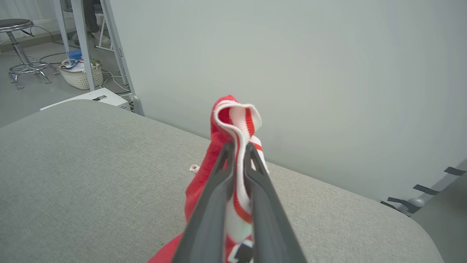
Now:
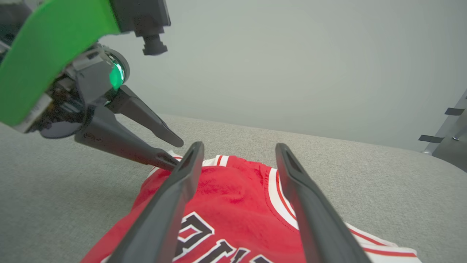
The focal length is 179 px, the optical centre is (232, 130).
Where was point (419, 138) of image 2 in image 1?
[414, 187]
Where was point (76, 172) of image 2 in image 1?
[100, 189]
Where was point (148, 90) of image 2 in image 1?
[168, 94]
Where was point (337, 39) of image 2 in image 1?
[345, 84]
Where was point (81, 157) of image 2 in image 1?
[105, 175]
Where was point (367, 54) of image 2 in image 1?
[374, 104]
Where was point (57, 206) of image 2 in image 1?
[86, 218]
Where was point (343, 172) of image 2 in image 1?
[303, 227]
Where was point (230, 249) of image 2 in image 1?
out of view
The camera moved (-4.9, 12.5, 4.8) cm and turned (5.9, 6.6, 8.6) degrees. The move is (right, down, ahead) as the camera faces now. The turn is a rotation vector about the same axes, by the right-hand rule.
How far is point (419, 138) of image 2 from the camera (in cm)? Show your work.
Same point in image 1: (414, 187)
Lens distortion: too large to triangulate
Depth by eye ≈ 52.1 cm
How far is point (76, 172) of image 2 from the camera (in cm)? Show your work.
Same point in image 1: (100, 189)
Lens distortion: too large to triangulate
Depth by eye ≈ 24.1 cm
